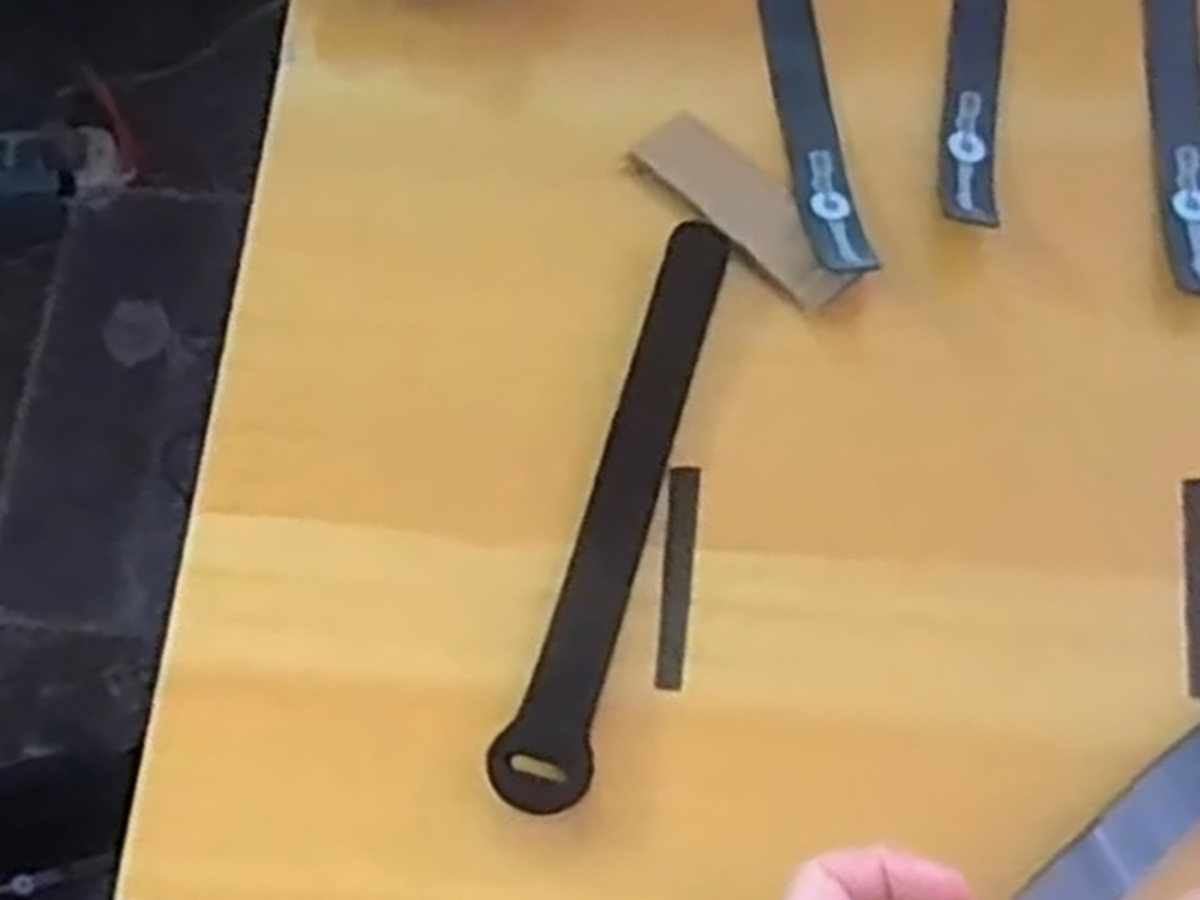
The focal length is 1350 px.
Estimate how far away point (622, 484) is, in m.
0.41
